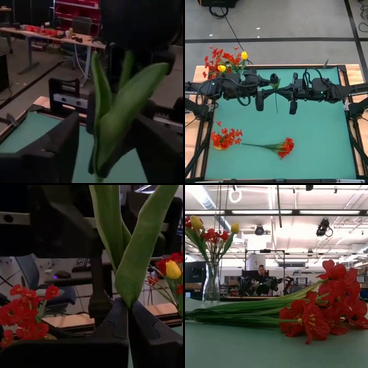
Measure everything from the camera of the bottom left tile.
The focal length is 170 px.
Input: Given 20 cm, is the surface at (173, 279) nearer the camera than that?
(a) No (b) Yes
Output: (a) No
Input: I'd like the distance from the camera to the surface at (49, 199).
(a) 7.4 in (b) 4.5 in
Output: (b) 4.5 in
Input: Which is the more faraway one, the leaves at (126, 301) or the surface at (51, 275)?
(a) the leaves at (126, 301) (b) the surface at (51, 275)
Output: (b) the surface at (51, 275)
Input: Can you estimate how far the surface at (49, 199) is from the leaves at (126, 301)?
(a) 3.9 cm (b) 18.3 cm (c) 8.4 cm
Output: (c) 8.4 cm
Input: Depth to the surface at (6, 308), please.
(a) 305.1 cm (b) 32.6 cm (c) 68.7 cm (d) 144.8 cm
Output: (b) 32.6 cm
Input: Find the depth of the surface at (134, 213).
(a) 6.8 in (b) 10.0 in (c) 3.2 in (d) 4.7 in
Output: (d) 4.7 in
